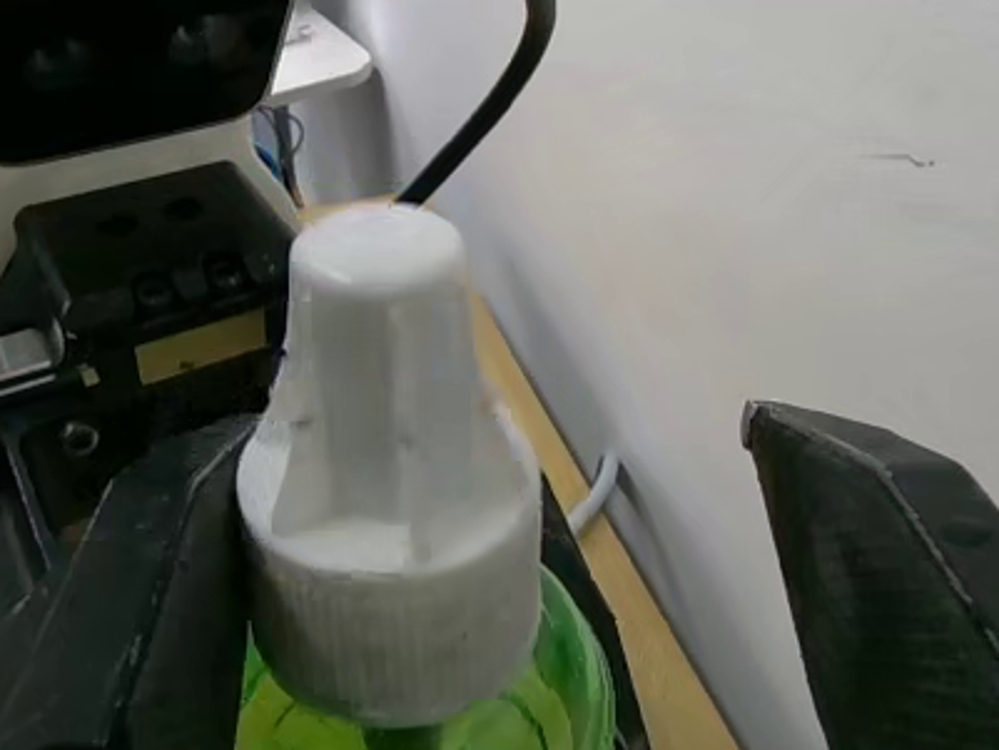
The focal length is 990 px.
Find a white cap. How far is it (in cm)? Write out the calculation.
Pixel: (382, 467)
Edges: (375, 202), (397, 727)
Apparent size = √((397 − 375)² + (727 − 202)²) = 525 px
Real size ≈ 4.7 cm
Depth = focal length × real size / apparent size = 990 × 4.7 / 525 = 8.9 cm
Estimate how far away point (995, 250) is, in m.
0.22
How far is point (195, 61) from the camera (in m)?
0.13
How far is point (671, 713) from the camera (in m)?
0.35
